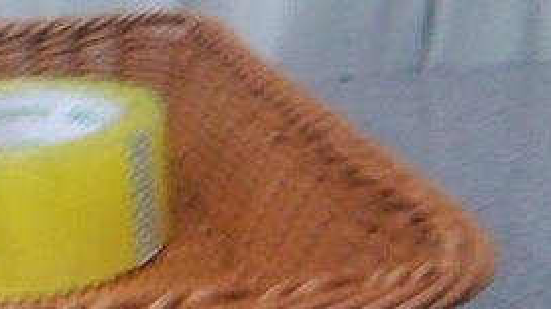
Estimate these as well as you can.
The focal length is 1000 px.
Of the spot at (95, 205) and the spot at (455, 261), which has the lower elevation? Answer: The spot at (95, 205).
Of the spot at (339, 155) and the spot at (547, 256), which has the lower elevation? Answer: The spot at (547, 256).
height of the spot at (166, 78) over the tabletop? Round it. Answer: 4 cm.
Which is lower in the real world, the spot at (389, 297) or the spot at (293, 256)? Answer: The spot at (293, 256).
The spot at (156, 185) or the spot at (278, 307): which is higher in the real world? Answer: The spot at (278, 307).
